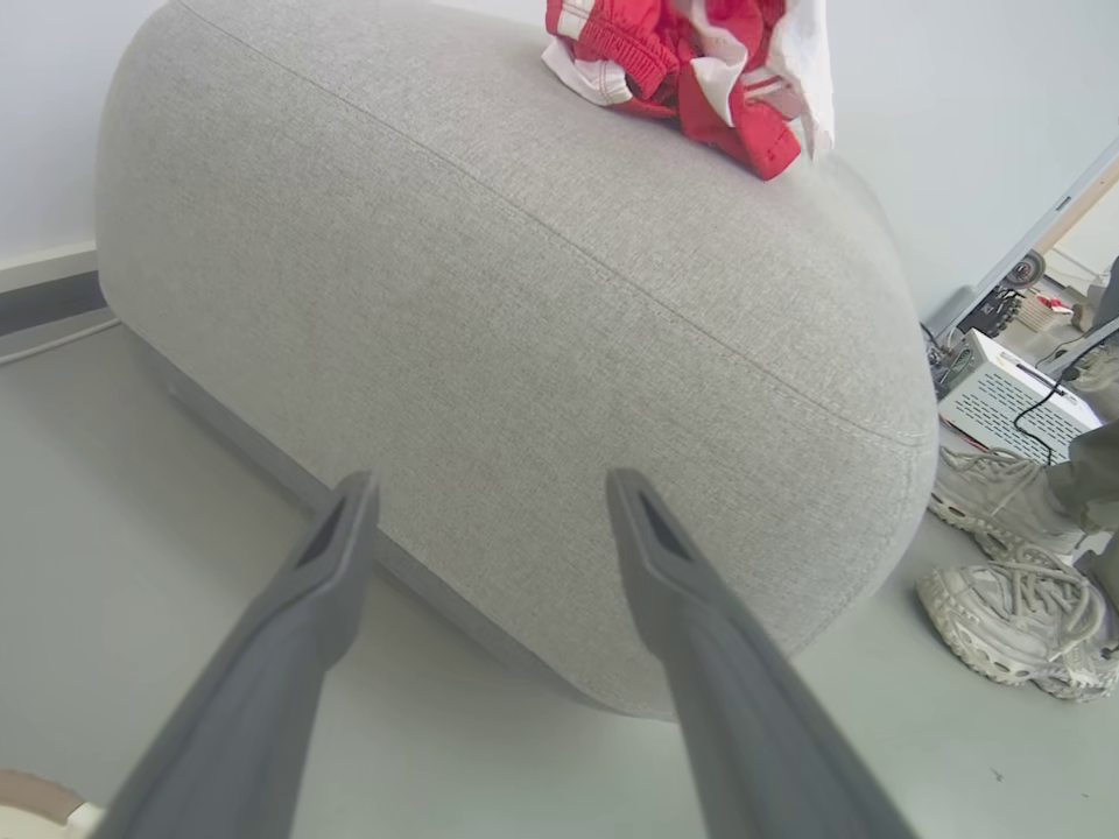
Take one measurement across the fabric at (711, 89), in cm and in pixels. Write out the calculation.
Physical size ≈ 15.9 cm
Endpoints: (571, 89), (831, 89)
Size in the image = 831 - 571 = 260 px
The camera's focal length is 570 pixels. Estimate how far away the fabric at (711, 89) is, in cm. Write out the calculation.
Distance from the camera = focal length × physical size / size in the image = 570 × 15.9 / 260 = 34.9 cm
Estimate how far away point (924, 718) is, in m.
0.599
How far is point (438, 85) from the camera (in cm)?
31.4
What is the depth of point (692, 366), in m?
0.264
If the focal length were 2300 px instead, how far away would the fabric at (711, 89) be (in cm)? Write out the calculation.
Distance from the camera = focal length × physical size / size in the image = 2300 × 15.9 / 260 = 140.7 cm
